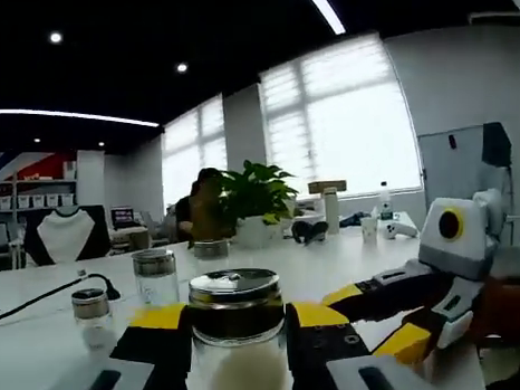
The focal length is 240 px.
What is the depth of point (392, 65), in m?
1.786
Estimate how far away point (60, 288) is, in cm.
32.9
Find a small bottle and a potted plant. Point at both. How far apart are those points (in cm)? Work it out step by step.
Small bottle: pixel (385, 200), depth: about 98.4 cm
Potted plant: pixel (257, 195), depth: about 95.0 cm
Gap in the image plane: about 63.4 cm
Depth gap = 98.4 - 95.0 = 3.4 cm
Straight-line distance = sqrt(gap in the image plane^2 + depth gap^2) = sqrt(63.4^2 + 3.4^2) = 63.5 cm
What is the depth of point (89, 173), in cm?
430.9
